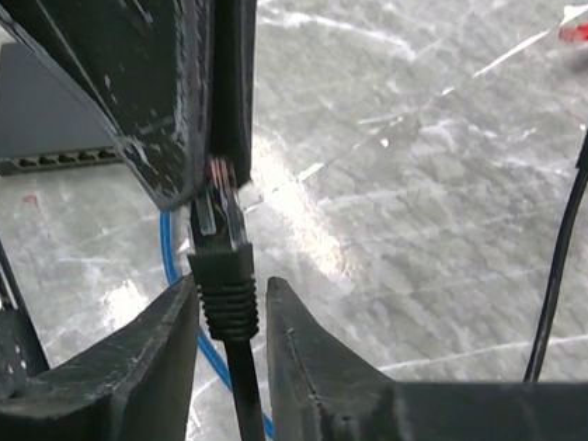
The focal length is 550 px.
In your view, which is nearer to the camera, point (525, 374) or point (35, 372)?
point (525, 374)

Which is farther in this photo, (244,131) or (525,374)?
(525,374)

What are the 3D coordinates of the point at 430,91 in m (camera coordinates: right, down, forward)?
(0.090, -0.086, 0.377)

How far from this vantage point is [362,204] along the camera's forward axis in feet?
1.152

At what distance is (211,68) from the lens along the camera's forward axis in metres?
0.110

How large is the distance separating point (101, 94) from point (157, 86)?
15 millimetres

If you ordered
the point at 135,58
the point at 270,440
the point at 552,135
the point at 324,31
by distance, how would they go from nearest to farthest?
the point at 135,58 → the point at 270,440 → the point at 552,135 → the point at 324,31

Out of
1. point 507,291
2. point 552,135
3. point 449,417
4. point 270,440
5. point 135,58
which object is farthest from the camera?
point 552,135

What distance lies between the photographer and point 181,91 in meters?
0.109

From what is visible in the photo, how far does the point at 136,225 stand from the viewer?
14.13 inches

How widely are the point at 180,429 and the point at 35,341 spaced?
0.260 m

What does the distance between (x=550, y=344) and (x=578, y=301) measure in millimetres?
30

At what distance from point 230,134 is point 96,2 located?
0.038 meters

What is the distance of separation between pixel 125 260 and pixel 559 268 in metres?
0.261

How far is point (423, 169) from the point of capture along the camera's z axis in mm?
357

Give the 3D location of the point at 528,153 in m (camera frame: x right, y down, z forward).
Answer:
(0.145, -0.041, 0.355)

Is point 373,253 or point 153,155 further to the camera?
point 373,253

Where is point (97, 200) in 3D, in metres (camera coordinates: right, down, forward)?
(-0.135, -0.014, 0.369)

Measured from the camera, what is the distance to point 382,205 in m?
0.350

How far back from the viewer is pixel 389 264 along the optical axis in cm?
33.5

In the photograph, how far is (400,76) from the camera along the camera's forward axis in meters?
0.383

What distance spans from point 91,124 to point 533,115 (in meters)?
0.289

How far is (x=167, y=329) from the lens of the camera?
103 millimetres
